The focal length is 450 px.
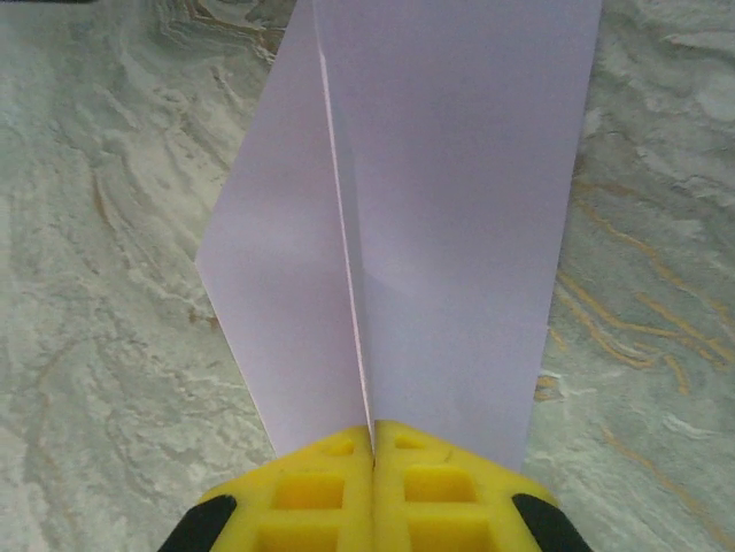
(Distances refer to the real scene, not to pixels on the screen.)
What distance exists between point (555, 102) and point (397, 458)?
10.1 cm

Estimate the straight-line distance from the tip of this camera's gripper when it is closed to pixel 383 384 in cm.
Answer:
1.8

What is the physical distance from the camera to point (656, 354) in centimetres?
9.7

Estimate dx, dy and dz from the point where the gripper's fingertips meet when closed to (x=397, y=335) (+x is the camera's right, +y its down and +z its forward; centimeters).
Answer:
(0.6, -2.1, 1.8)

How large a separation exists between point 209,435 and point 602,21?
157mm

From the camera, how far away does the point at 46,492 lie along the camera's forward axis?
4.72 inches

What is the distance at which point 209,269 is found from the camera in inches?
5.13

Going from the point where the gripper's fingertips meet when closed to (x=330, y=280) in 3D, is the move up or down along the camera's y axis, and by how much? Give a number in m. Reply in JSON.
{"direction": "up", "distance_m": 0.034}

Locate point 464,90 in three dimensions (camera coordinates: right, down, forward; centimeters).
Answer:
(2.7, -5.3, 12.8)

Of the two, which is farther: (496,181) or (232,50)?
(232,50)

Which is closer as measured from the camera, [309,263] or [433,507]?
[433,507]

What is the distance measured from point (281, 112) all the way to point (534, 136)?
77mm

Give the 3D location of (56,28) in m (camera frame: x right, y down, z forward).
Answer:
(-0.129, -0.103, 0.184)

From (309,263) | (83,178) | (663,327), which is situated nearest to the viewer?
(663,327)

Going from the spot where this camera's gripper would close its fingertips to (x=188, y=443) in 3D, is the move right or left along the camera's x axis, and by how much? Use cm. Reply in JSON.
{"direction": "left", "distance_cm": 4.8}

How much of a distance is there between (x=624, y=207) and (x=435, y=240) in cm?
4.6

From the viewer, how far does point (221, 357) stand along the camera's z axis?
0.121m

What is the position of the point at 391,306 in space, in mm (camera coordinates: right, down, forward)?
(6, 8, 114)

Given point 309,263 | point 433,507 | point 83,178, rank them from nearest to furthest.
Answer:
1. point 433,507
2. point 309,263
3. point 83,178

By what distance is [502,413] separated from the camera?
0.101 metres

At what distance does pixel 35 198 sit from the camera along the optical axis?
15.6cm

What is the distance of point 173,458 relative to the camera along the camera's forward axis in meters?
0.115

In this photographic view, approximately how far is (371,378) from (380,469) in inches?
1.54

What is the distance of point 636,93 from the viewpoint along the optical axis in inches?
4.62

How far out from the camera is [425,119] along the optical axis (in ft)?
0.423

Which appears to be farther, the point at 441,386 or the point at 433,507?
the point at 441,386

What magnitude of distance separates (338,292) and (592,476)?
7.1cm
